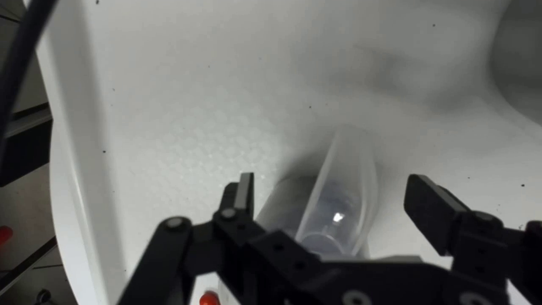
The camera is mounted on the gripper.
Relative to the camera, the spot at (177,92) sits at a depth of 8.6 inches.
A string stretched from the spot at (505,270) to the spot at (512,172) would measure 5.2 inches.
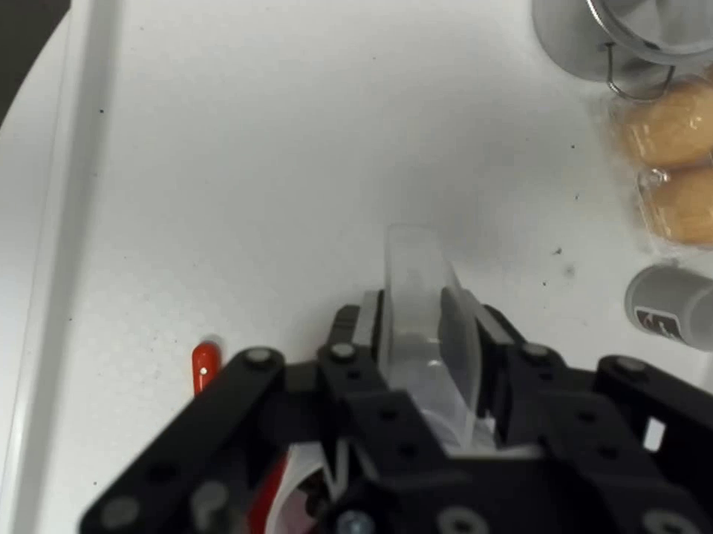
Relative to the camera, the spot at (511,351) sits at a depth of 5.6 inches.
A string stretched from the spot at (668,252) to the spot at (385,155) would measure 7.1 inches.
